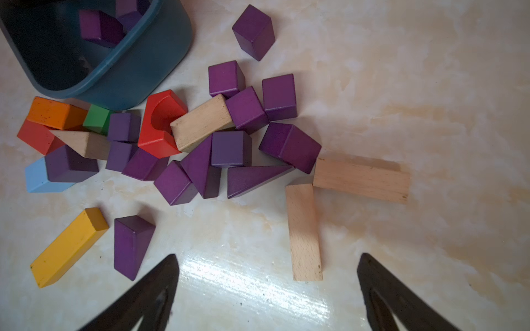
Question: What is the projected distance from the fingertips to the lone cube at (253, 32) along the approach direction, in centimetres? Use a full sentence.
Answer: Projected onto the approach axis, the distance from the fingertips to the lone cube at (253, 32) comes to 15.1 centimetres.

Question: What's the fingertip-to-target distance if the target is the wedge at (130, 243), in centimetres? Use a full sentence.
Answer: From the end effector fingertips to the wedge at (130, 243) it is 16.5 centimetres.

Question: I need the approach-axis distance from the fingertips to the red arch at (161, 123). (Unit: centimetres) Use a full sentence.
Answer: Ignoring sideways offset, the red arch at (161, 123) is ahead of the fingertips along the gripper's axis by 12.5 centimetres.

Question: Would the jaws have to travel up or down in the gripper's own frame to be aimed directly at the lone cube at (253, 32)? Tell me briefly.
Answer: The gripper should go up.

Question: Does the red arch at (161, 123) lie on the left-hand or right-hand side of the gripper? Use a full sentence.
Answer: From the hand's current position, the red arch at (161, 123) is to the left.

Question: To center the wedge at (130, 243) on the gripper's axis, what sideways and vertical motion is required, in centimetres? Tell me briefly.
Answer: Go 13.7 centimetres left and 6.5 centimetres down.

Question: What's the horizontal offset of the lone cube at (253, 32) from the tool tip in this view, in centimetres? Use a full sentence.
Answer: Relative to the jaws, the side-to-side position of the lone cube at (253, 32) is 1.4 centimetres left.

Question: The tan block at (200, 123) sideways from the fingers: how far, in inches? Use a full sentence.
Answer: To line the gripper up with the tan block at (200, 123), it needs to move 2.5 inches left.

